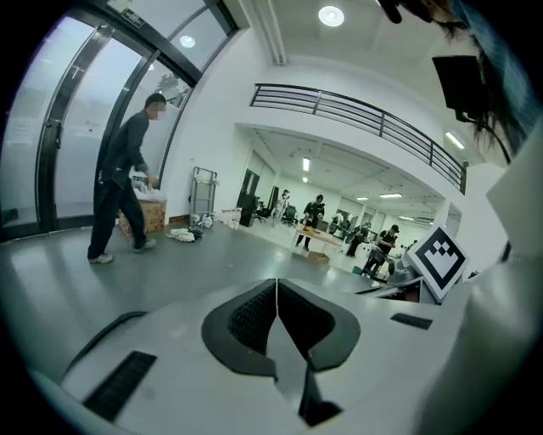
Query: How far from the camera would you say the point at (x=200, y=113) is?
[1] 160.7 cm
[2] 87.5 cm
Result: 1
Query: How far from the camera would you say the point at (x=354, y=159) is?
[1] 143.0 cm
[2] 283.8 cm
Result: 2
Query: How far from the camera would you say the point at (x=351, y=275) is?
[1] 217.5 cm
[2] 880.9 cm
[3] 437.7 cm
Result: 1
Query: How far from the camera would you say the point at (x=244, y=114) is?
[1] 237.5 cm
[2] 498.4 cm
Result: 1
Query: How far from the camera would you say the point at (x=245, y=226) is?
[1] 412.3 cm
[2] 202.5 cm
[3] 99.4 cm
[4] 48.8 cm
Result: 1
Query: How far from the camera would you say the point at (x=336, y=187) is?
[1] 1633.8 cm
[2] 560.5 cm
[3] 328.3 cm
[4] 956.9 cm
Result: 2
